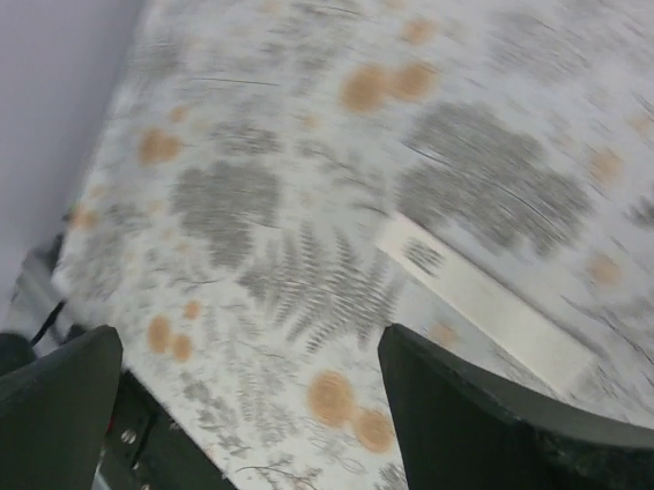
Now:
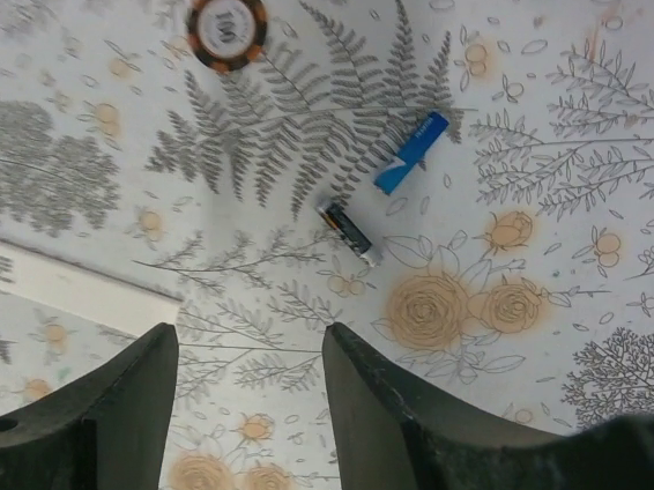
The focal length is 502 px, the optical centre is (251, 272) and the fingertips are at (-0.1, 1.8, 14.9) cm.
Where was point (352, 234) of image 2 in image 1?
out of view
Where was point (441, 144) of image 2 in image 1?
out of view
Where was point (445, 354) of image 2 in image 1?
out of view
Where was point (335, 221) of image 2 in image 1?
out of view
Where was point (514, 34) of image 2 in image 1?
out of view
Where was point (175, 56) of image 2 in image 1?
out of view
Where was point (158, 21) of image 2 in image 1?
out of view
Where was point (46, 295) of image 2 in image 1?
[459, 299]
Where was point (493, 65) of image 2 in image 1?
out of view
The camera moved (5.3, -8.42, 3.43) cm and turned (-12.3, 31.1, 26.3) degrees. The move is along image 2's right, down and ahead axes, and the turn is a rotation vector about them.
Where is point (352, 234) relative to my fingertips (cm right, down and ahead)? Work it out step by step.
Match in image 1: out of view, so can't triangulate
Depth by eye ~ 24.6 cm
Right of the camera = (x - centre x) * depth / focal length = (352 - 251) * 24.6 / 502 = 4.9 cm
Down from the camera = (y - centre y) * depth / focal length = (234 - 272) * 24.6 / 502 = -1.9 cm
From the fingertips = (right, down, depth) - fingertips = (4.9, -1.9, 24.6) - (-0.1, 1.8, 14.9) = (5.0, -3.7, 9.7) cm
Would the fingertips close on that exact spot? no
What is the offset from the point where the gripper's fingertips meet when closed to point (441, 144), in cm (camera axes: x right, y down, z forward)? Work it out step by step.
Match in image 1: out of view, so can't triangulate
Depth by eye ~ 23.7 cm
Right of the camera = (x - centre x) * depth / focal length = (441 - 251) * 23.7 / 502 = 9.0 cm
Down from the camera = (y - centre y) * depth / focal length = (144 - 272) * 23.7 / 502 = -6.0 cm
From the fingertips = (right, down, depth) - fingertips = (9.0, -6.0, 23.7) - (-0.1, 1.8, 14.9) = (9.1, -7.8, 8.8) cm
Would the fingertips close on that exact spot? no
